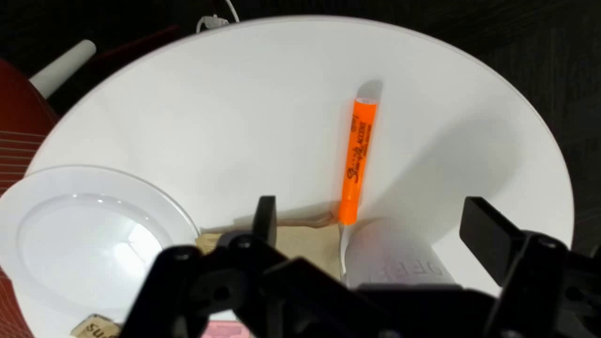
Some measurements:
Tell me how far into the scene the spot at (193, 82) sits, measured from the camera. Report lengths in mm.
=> Approximately 264 mm
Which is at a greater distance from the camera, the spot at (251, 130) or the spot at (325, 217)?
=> The spot at (325, 217)
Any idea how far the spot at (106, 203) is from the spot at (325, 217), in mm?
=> Approximately 197 mm
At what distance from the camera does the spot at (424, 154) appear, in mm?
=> Approximately 319 mm
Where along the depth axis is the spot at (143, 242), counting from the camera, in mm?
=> Approximately 321 mm
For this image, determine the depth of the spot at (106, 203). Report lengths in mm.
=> Approximately 299 mm
